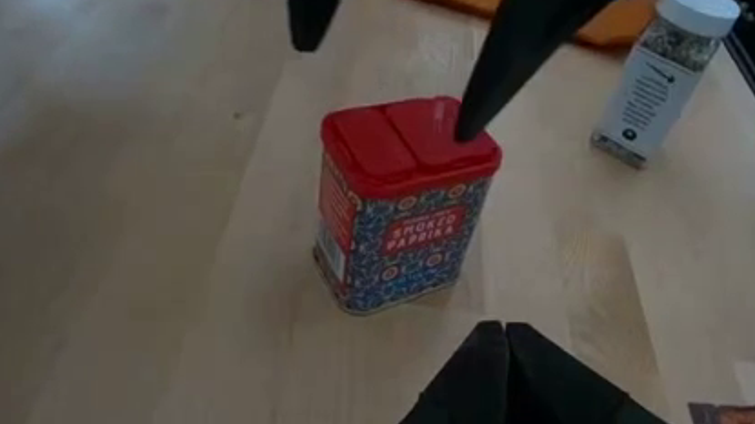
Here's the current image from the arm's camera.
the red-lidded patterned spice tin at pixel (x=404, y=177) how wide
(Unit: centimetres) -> 6.7
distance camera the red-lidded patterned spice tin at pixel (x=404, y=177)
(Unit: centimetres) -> 21.8
